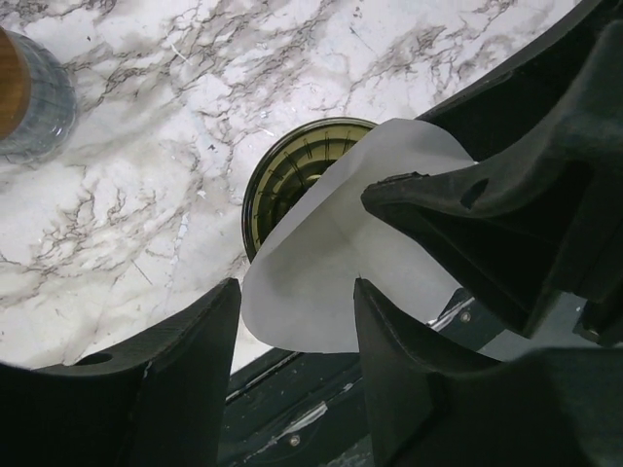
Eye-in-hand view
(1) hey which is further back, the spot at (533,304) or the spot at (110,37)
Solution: The spot at (110,37)
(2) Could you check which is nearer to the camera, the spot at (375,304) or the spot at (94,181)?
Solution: The spot at (375,304)
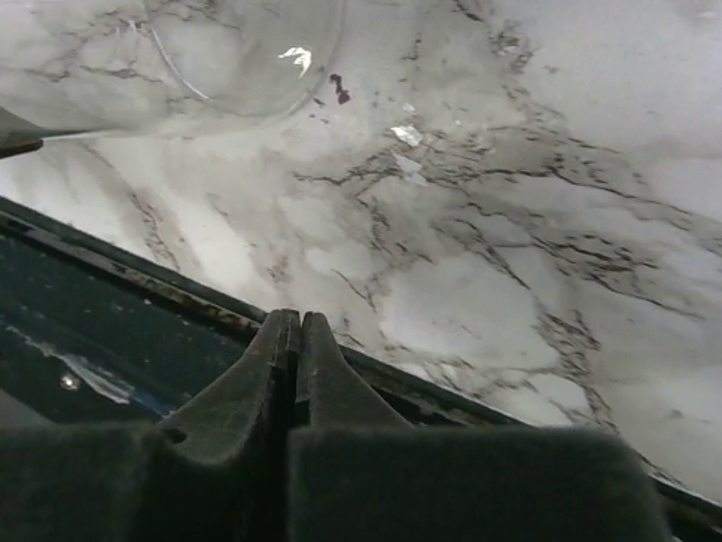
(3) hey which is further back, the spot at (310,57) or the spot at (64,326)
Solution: The spot at (64,326)
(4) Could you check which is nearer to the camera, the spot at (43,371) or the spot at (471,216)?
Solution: The spot at (471,216)
